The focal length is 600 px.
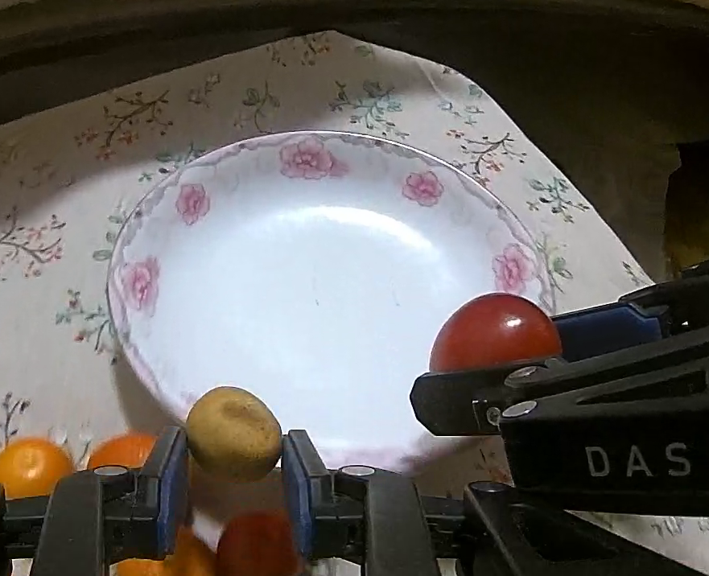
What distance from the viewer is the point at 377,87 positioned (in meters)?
0.377

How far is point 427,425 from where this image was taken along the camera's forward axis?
0.170 m

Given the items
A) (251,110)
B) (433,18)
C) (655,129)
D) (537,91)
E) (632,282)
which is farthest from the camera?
(655,129)

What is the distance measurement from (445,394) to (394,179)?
0.522ft

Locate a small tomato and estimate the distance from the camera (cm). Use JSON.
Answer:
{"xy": [259, 549], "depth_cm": 17.2}

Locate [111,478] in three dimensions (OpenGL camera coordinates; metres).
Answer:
(-0.046, -0.037, -0.104)

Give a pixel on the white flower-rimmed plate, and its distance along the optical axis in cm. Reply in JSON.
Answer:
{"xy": [161, 245], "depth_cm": 25.2}

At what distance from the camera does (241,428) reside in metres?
0.145

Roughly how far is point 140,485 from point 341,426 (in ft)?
0.397

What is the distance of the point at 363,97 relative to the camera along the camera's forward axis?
14.80 inches

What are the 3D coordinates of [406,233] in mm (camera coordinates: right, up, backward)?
(26, 26, -292)

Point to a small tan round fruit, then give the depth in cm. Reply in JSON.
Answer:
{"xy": [235, 434], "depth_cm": 14.4}

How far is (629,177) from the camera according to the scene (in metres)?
0.773

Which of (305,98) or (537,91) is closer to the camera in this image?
(305,98)

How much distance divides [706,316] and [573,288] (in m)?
0.146

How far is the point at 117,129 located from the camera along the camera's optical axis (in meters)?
0.328

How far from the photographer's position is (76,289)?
25.7 cm

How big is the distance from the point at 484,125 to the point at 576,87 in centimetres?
19.4

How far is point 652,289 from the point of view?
0.169 m

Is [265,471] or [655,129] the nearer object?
[265,471]
